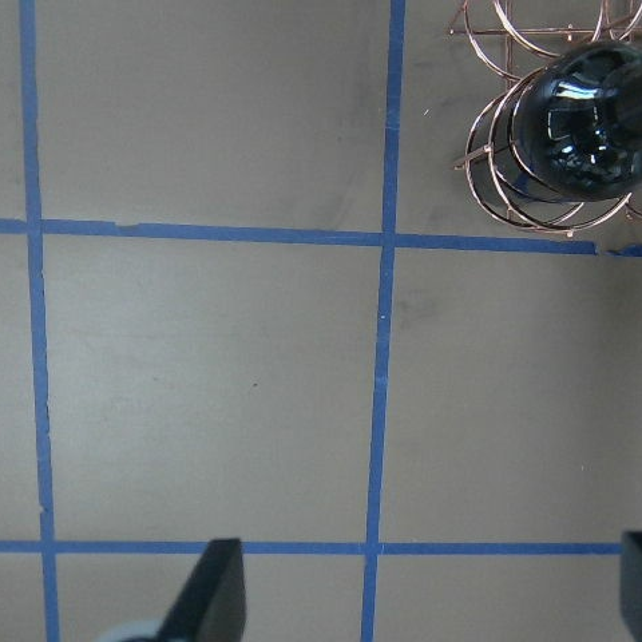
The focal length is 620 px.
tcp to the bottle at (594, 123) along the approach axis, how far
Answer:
11.5 centimeters.
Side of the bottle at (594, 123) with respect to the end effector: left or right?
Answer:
Right.
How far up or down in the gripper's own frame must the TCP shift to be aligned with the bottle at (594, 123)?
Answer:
Up 13.3 centimeters.
